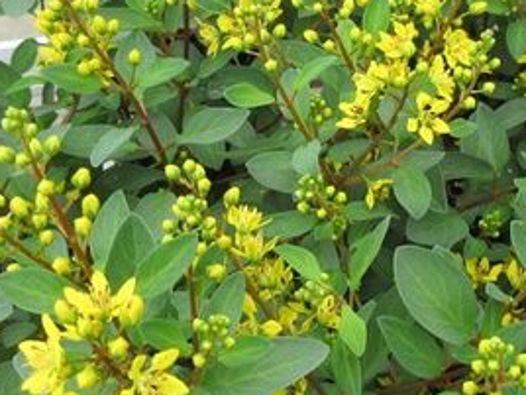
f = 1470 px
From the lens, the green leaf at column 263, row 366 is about 44.7 cm away.
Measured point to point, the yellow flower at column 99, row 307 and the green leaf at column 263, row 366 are 6.0 cm apart.
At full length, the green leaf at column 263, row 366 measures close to 3.9 cm.
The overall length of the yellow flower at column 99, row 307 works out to 2.4 cm.
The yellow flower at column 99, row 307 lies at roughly 41.6 cm from the camera.
